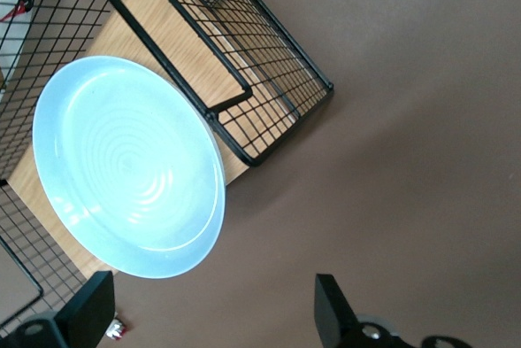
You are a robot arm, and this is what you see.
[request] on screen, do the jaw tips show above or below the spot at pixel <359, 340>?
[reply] Above.
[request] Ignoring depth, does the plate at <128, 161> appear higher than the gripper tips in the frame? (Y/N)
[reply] Y.
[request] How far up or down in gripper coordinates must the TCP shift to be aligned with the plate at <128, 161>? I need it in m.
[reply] up by 0.041
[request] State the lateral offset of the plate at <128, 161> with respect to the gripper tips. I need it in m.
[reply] left by 0.080
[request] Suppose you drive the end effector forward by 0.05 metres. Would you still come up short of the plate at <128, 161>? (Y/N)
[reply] Y.
